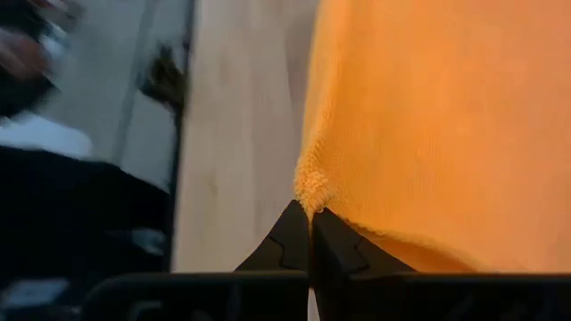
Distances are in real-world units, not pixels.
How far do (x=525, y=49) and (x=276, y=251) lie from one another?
0.665 feet

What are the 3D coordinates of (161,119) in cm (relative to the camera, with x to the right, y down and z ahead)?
(-16.2, -5.4, 37.4)

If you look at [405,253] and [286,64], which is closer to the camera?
[405,253]

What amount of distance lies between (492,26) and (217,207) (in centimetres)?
25.5

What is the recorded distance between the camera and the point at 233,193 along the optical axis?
0.880ft

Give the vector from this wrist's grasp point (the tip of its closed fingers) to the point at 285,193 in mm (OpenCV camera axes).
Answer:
(-10, 8, 128)

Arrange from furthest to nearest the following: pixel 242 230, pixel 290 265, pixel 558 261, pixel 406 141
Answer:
1. pixel 242 230
2. pixel 406 141
3. pixel 558 261
4. pixel 290 265

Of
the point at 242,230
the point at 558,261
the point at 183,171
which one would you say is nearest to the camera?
the point at 558,261

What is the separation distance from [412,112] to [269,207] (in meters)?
0.130

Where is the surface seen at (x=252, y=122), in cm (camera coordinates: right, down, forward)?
(-3.2, -3.8, 28.4)

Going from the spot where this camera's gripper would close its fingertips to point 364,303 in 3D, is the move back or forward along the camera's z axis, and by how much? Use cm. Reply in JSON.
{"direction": "back", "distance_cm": 5.6}

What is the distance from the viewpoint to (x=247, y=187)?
0.261 m

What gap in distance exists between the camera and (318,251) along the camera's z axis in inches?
3.26

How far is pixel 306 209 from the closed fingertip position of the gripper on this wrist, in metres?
0.014

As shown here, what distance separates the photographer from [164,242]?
302mm

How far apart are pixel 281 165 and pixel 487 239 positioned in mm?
152

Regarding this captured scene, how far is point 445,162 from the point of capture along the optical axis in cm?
17.3

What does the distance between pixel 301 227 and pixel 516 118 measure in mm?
161

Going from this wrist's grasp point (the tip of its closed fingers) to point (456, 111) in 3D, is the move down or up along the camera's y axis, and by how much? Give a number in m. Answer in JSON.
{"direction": "up", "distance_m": 0.050}

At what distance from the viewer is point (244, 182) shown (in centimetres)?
26.5

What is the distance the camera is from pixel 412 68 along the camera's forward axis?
19.7cm

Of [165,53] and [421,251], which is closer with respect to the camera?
[421,251]

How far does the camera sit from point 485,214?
0.158 meters

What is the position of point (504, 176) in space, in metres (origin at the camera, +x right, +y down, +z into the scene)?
(0.122, 0.008, 0.160)

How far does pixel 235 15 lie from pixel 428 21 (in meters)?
0.245

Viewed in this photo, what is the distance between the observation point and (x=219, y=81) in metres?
0.335

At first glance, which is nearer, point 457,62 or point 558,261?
point 558,261
